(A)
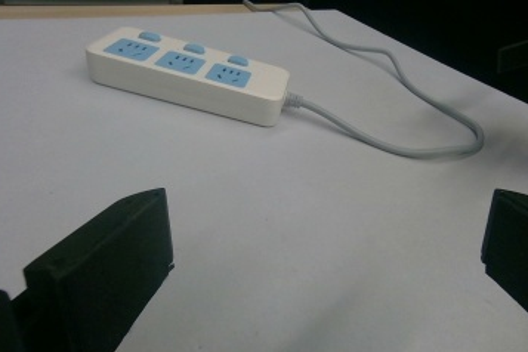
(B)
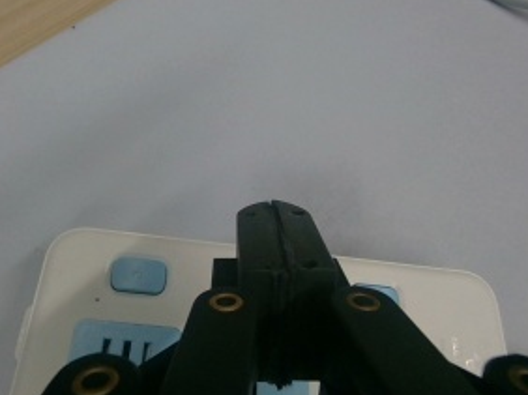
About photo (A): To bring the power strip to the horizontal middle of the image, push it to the right.
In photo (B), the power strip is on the right.
